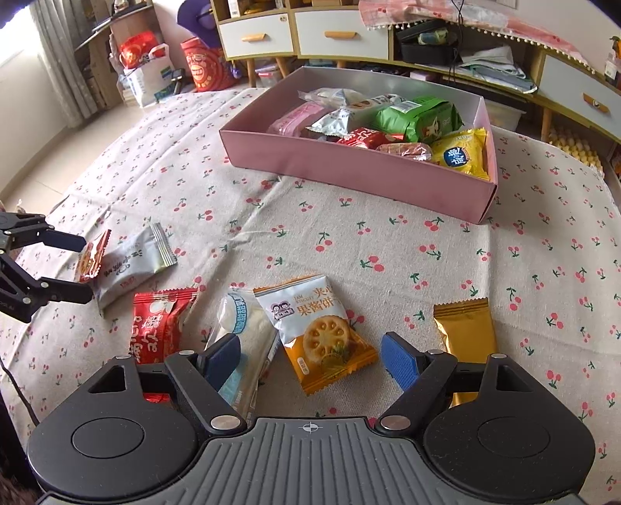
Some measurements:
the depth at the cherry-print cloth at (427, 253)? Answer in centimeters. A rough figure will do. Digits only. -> 20
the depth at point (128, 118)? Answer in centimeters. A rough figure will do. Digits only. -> 143
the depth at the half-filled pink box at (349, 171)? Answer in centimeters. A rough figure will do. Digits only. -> 23
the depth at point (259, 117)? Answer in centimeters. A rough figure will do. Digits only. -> 29
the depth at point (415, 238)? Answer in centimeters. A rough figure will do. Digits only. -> 21
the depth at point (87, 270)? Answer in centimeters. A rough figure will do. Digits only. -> 20
